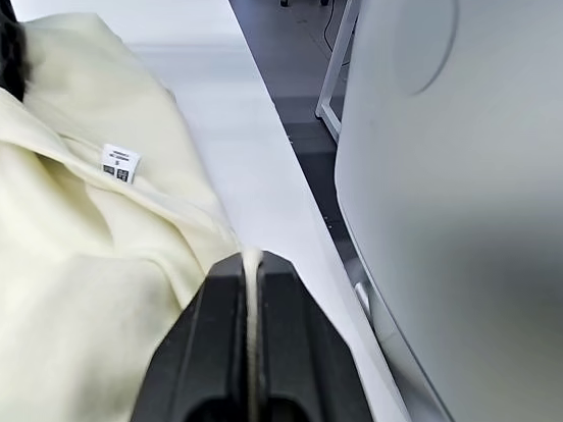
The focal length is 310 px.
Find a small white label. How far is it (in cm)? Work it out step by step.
Location: (118, 160)
Edge pixels: (101, 157), (135, 169)
Apparent size = sqrt((135 - 101)^2 + (169 - 157)^2) = 36 px
Physical size ≈ 1.5 cm
Distance from the camera = focal length * physical size / apparent size = 310 * 1.5 / 36 = 12.9 cm
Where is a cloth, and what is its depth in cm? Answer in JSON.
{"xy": [78, 264], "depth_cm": 9.3}
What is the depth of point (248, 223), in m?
0.164
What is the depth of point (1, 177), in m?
0.115
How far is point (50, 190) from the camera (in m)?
0.114
